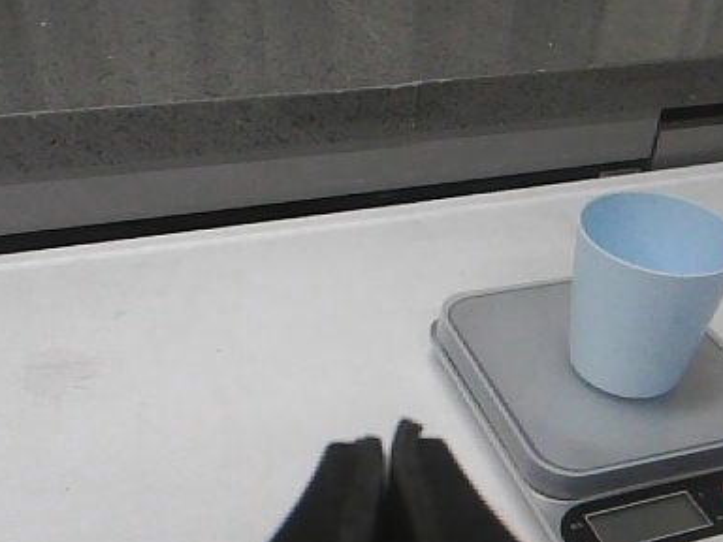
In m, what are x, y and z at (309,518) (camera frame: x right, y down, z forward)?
(-0.006, 0.027, 0.099)

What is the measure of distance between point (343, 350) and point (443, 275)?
104mm

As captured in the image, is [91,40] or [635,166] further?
[635,166]

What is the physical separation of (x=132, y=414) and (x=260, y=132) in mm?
213

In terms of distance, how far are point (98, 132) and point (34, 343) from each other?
5.34 inches

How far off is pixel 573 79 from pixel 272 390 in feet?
1.08

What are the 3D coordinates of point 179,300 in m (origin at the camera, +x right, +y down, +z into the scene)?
(-0.112, 0.018, 0.573)

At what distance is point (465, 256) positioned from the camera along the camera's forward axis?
62.8 centimetres

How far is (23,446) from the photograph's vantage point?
46.3cm

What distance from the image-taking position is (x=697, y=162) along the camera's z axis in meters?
0.77

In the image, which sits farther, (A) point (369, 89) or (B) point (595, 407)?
(A) point (369, 89)

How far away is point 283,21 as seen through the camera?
718 mm

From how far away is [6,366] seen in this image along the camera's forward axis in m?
0.51

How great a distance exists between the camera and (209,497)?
439mm

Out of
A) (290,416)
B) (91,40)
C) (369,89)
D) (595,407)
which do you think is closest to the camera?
(595,407)

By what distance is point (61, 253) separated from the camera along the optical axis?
611 mm

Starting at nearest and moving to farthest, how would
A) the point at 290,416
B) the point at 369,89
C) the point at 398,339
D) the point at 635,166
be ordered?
the point at 290,416
the point at 398,339
the point at 369,89
the point at 635,166

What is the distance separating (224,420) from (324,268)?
0.512ft

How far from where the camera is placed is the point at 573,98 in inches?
26.64

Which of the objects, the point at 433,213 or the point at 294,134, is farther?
the point at 433,213

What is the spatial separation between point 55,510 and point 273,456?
0.10 metres

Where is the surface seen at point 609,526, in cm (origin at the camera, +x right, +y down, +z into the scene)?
(11.1, 11.4, 40.9)

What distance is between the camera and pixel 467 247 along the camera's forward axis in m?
0.64
